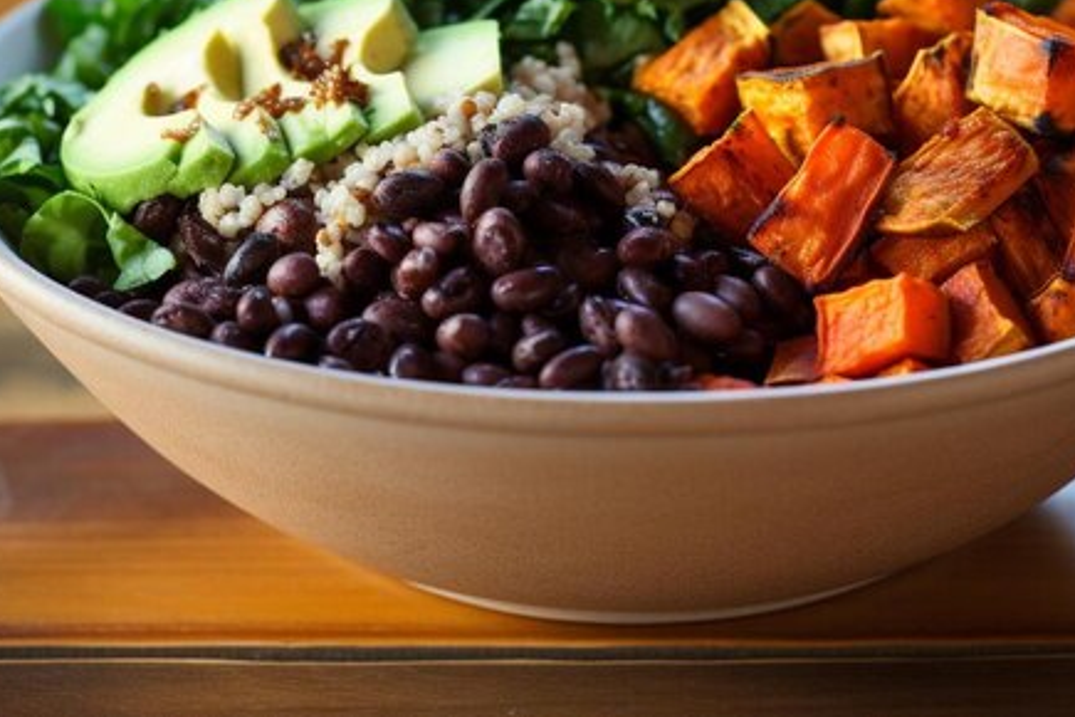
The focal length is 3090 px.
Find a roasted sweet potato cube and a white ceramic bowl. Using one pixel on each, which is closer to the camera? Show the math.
Roasted sweet potato cube: pixel (824, 206), depth: about 49.5 cm
White ceramic bowl: pixel (658, 453), depth: about 43.5 cm
Comparison: 43.5 < 49.5
Closer: white ceramic bowl
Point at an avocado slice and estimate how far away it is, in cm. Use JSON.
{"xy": [455, 63], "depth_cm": 53.1}
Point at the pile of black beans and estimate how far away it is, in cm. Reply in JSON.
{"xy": [483, 280], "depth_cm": 48.0}
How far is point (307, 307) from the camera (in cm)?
48.1
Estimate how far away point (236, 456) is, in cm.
46.1
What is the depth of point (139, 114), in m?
0.529
